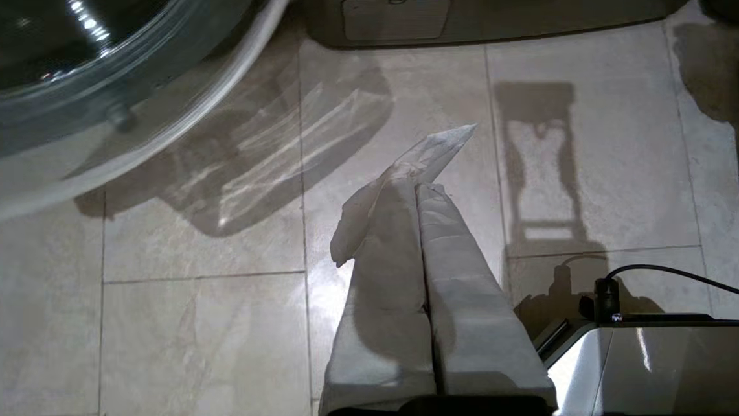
Not the pixel distance, the real one: how far is the spot at 458,192 from the spot at 388,127? Answer in centimetres. Roughly is fine. Don't use digits.
seventeen centimetres
How far is the spot at 619,48 from me, looking through this camera? Answer in centimetres. Roughly is fine. Don't use digits.
seventy-six centimetres
The spot at 319,9 from the spot at 133,348, distance? Answer in centimetres. Roughly is fine. Don't use digits.
sixty-two centimetres
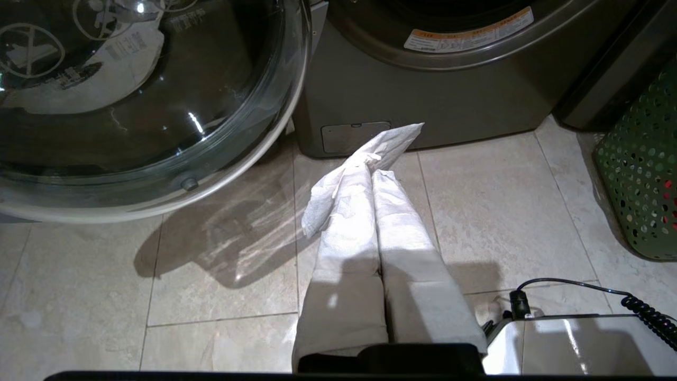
Not the pixel distance, the real one: how far is the spot at 26,301 from the spot at 565,289? Answer in centimetres. Roughly is fine. Don't use digits.
one hundred twenty-four centimetres
How far is the spot at 429,178 from me, looking through this camera? Answer in centimetres. Roughly is fine. Don't use digits.
ninety-one centimetres
The spot at 158,272 from the spot at 514,190, distance? Answer in centimetres. Roughly is fine. Don't use digits.
ninety-one centimetres
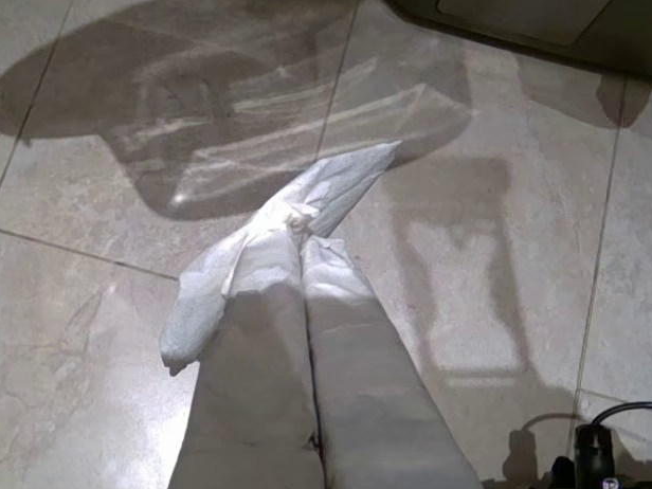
Not the pixel distance, the real one: how far is the spot at 436,247 from the spot at 378,248? Answer in centimetres. Roughly is fine. Don't use digits.
seven centimetres
How far is the spot at 2,140 from me, looking through this camera? Answer in centimetres. Roughly is fine. Don't use digits.
seventy-six centimetres
The spot at 67,186 from the spot at 438,243, distance? Answer in centimetres. Roughly is fine. Don't use digits.
forty-three centimetres
